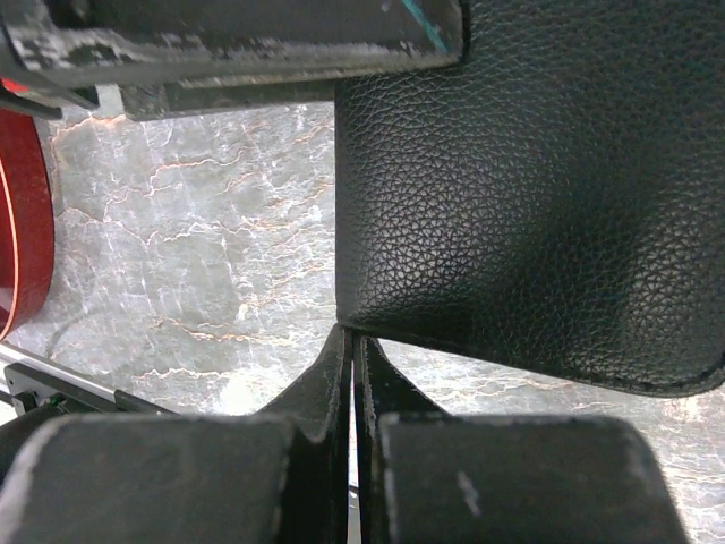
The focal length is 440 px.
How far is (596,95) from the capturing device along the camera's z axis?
9.3cm

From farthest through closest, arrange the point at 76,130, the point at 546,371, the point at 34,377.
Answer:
the point at 34,377
the point at 76,130
the point at 546,371

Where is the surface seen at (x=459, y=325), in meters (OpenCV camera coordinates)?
(0.026, 0.014, 0.117)

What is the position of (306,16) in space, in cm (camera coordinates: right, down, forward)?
(-1.0, -4.8, 8.2)

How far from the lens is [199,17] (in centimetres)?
7.3

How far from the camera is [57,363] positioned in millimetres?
352

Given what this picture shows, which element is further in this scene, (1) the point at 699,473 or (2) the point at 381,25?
(1) the point at 699,473

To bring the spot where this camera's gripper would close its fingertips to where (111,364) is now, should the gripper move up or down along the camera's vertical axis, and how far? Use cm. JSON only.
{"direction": "down", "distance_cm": 4.3}

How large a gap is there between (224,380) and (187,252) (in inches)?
2.97

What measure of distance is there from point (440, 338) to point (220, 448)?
0.09 metres

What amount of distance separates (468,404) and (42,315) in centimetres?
33.3

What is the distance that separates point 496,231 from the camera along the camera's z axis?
108 millimetres

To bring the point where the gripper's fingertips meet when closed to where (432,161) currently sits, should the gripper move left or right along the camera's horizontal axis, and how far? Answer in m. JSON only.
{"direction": "right", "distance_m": 0.020}

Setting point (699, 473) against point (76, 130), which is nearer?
point (699, 473)

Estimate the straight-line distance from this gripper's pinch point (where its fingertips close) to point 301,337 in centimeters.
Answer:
7.0

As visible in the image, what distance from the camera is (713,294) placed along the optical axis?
0.09m

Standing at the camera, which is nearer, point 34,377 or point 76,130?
point 76,130

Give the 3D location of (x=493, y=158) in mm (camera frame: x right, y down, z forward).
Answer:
(32, -27, 105)

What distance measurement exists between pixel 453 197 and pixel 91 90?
0.281ft

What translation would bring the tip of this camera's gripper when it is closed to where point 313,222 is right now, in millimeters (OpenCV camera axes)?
(-18, -42, 41)

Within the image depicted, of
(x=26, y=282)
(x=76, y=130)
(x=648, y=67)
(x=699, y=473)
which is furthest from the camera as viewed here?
(x=26, y=282)

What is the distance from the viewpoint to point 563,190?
0.328ft

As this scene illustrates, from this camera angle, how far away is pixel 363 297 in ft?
0.42

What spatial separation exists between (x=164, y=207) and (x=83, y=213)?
0.08 meters

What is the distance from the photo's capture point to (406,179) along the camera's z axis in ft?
0.38

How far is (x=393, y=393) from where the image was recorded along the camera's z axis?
89mm

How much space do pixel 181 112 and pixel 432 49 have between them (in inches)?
3.43
